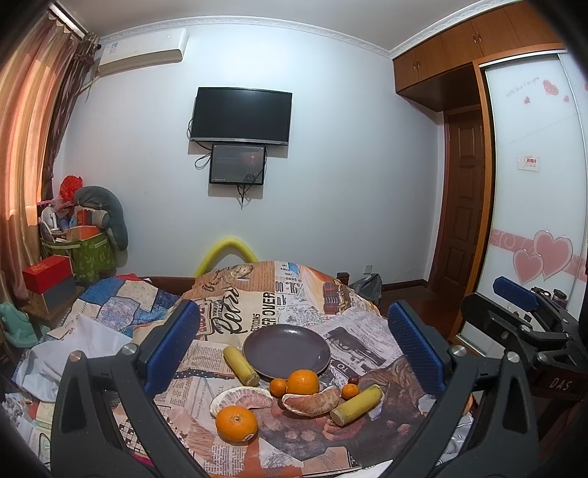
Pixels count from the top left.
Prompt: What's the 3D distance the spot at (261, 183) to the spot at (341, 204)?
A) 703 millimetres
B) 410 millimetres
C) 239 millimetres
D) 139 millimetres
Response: A) 703 millimetres

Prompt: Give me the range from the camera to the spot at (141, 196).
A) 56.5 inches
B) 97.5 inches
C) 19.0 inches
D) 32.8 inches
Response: A) 56.5 inches

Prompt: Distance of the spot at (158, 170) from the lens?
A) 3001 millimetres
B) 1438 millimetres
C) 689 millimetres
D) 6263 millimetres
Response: B) 1438 millimetres

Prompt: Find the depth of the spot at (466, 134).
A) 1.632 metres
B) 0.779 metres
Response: A) 1.632 metres

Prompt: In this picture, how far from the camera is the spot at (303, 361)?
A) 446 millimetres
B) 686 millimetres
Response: A) 446 millimetres

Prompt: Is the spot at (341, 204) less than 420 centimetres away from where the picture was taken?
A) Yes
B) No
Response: A) Yes

